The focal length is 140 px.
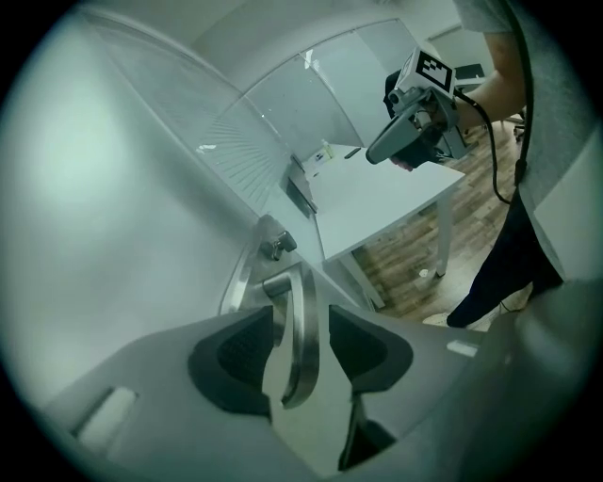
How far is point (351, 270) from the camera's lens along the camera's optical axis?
0.57 m

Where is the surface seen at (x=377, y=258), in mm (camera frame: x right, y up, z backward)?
(623, -179, -1080)

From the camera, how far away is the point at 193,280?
137 millimetres

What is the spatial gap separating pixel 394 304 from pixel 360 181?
0.80 metres

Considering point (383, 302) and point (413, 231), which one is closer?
point (383, 302)

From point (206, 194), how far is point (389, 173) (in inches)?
27.96

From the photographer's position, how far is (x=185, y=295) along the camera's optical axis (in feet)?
0.39

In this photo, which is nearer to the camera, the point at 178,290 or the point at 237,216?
the point at 178,290

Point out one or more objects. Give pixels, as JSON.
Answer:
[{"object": "lever", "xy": [304, 329]}]

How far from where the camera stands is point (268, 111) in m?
1.73

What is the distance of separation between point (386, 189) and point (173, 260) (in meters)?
0.66

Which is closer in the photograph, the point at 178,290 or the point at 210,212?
the point at 178,290

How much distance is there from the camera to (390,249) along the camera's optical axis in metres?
1.05

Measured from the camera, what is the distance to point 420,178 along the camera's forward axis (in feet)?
1.39

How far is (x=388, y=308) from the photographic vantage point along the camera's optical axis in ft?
2.59

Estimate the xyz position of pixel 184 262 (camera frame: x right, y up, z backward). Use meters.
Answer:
(-0.139, -0.030, -0.137)

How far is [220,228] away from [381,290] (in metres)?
1.06

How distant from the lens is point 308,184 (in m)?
1.10
